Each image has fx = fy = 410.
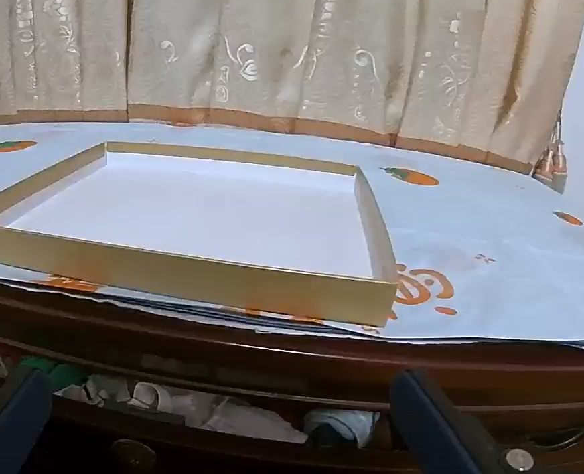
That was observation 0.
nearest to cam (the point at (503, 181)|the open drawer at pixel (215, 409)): open drawer at pixel (215, 409)
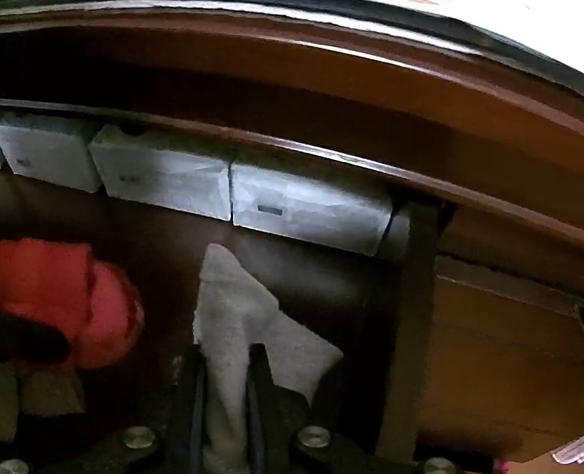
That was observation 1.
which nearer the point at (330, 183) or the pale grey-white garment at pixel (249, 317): pale grey-white garment at pixel (249, 317)
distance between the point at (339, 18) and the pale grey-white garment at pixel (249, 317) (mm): 95
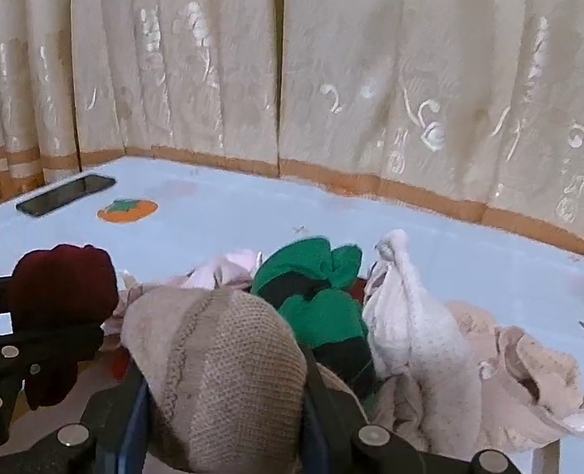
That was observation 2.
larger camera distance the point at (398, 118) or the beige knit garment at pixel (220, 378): point at (398, 118)
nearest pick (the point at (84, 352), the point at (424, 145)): point at (84, 352)
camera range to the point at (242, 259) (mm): 313
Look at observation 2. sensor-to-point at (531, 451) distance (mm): 219
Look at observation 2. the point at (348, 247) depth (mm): 250
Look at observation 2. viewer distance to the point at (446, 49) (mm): 464
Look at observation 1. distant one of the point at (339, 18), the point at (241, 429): point at (339, 18)
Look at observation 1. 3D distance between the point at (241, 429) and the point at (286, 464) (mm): 21
